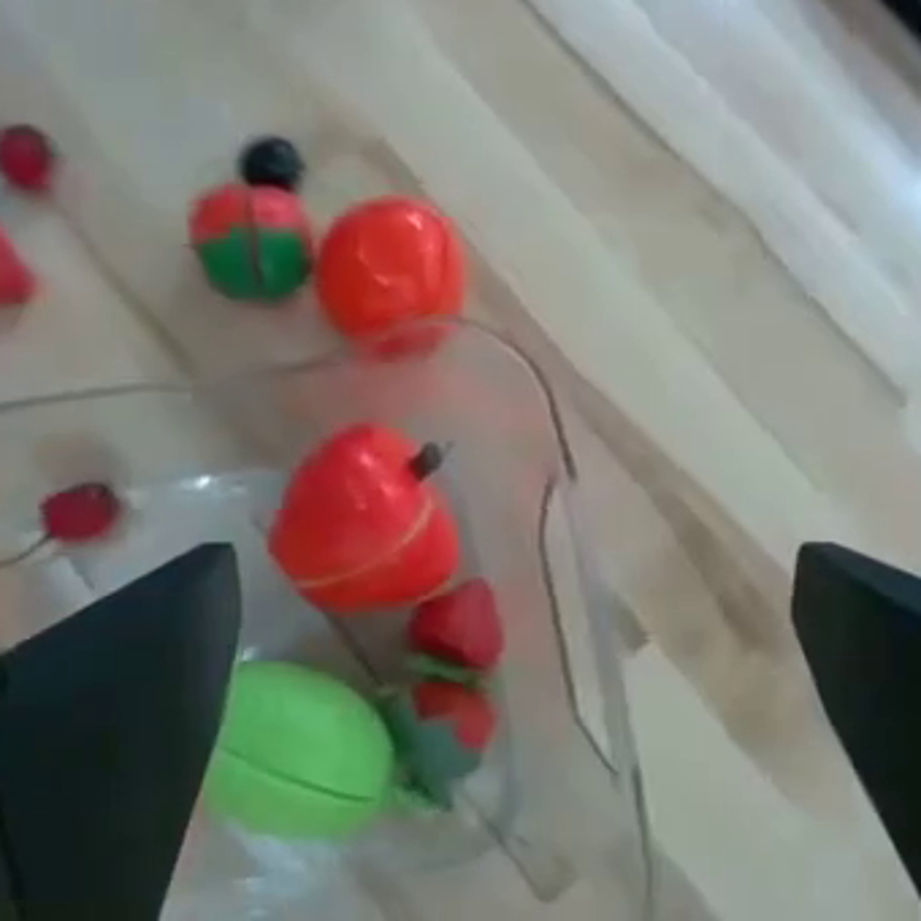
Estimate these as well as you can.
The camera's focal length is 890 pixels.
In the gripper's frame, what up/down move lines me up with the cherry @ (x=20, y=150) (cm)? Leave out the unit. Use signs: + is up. 3.9
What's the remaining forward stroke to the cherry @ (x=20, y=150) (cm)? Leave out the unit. 24.3
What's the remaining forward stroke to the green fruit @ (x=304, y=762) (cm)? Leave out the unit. 11.3
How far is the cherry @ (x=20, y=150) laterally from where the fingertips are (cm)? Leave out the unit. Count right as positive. -17.2
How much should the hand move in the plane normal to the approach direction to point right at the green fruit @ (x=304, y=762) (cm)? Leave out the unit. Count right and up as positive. -5.6, -12.6
